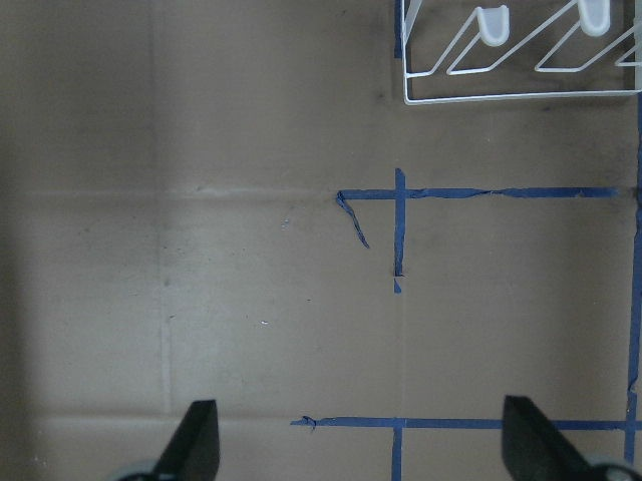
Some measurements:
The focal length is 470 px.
What's the distance from my viewpoint to the spot at x=435, y=33?
~46.1 cm.
Looking at this photo, what's the depth of the rack near x=511, y=95?
~45.9 cm.
For the log: distance between the spot at x=43, y=357 and the rack near x=511, y=95?
~56.0 cm.
